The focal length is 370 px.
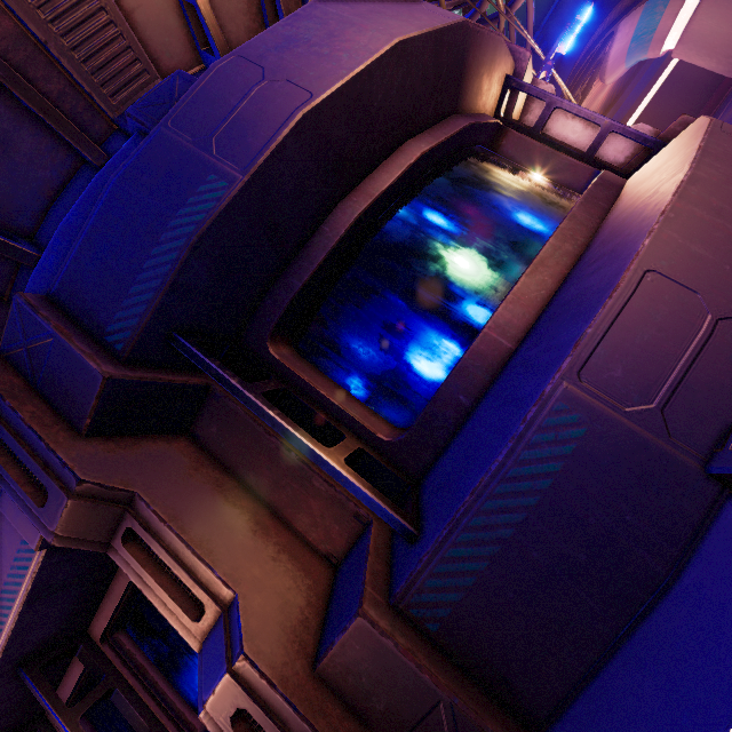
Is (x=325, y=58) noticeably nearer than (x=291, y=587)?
No

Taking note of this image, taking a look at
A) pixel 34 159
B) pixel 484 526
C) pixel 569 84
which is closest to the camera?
pixel 484 526

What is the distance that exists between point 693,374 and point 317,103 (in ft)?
6.83

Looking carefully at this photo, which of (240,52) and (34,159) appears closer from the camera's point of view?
(240,52)

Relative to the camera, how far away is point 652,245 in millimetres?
1525

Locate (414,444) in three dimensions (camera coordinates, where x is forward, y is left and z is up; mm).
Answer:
(1979, -263, -424)

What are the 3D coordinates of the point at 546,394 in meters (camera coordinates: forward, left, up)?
(1.40, -0.69, -0.11)

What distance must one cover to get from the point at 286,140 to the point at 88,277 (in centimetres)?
126

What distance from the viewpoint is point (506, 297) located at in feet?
6.72

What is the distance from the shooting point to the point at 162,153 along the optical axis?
1909 millimetres

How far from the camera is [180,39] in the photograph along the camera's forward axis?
8.27 feet

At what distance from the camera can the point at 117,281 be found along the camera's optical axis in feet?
6.16

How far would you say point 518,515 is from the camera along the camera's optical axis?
134 centimetres

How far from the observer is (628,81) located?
49.4 meters

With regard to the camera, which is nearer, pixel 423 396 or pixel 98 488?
pixel 98 488

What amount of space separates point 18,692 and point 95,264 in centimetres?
344

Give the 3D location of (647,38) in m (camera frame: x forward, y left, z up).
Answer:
(27.12, -20.89, 24.29)

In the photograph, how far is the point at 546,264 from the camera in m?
2.14

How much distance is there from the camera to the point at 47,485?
1638 millimetres

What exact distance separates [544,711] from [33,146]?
12.5 feet

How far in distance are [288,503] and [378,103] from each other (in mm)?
2416

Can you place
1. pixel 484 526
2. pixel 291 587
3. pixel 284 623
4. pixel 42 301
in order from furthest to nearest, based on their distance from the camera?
1. pixel 42 301
2. pixel 291 587
3. pixel 284 623
4. pixel 484 526

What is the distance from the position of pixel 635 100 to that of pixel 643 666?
240ft
